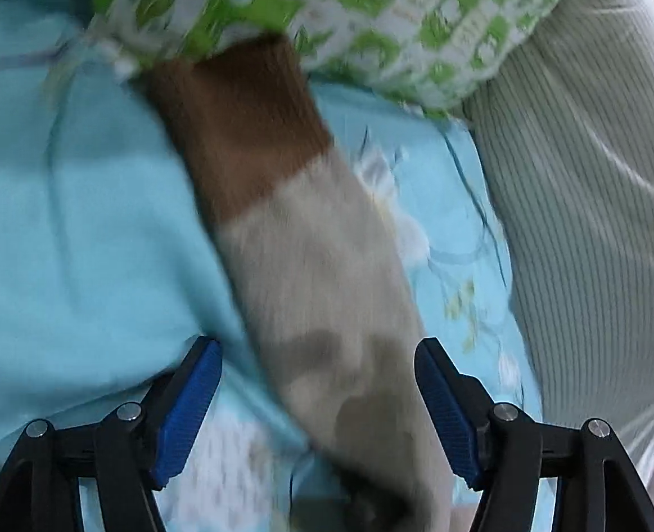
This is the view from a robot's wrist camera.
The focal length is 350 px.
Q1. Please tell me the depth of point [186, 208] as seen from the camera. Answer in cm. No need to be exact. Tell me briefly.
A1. 12 cm or so.

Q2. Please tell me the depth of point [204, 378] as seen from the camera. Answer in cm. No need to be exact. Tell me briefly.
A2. 9 cm or so.

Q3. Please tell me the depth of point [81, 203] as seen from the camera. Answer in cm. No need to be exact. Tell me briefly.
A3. 9 cm or so.

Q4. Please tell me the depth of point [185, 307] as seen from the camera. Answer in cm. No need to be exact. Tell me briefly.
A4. 11 cm or so.

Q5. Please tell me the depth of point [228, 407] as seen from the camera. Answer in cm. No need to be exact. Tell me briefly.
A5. 10 cm or so.

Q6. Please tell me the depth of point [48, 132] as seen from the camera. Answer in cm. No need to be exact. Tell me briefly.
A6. 8 cm or so.

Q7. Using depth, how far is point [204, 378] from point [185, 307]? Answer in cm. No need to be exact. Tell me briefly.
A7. ~3 cm

